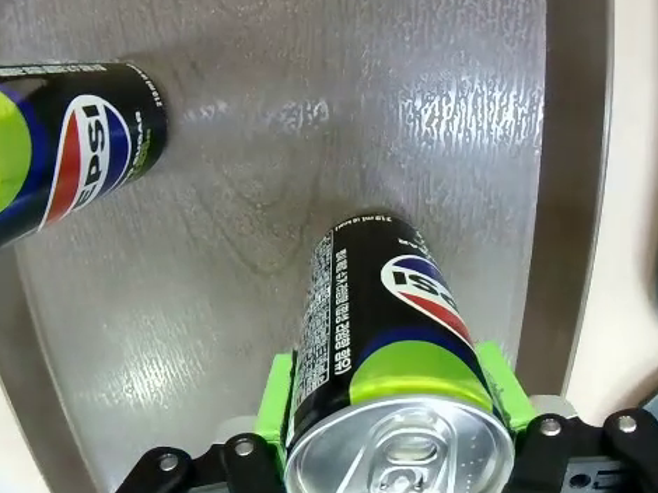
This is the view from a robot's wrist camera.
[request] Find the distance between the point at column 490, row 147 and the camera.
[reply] approximately 196 millimetres
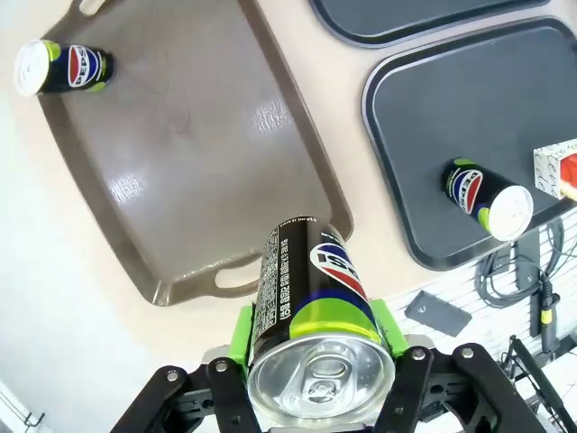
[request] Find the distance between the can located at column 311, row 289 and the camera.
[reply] approximately 116 millimetres
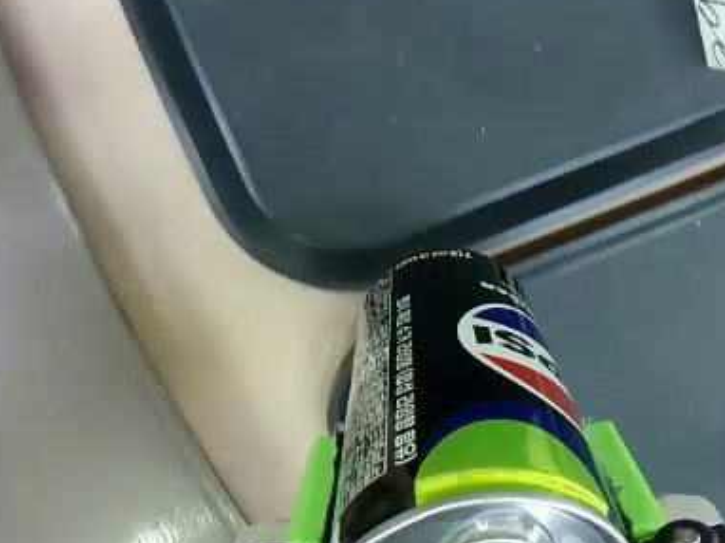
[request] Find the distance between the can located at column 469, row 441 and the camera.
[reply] approximately 105 millimetres
